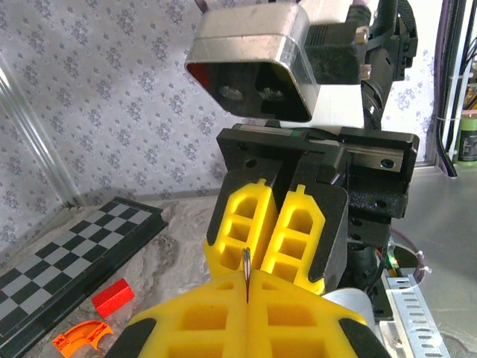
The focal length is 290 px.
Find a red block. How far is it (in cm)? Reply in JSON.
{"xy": [118, 294], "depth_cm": 49.3}
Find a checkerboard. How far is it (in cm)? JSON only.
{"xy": [47, 286], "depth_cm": 51.9}
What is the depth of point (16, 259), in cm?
68.0
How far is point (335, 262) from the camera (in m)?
0.122
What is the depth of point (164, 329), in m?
0.060
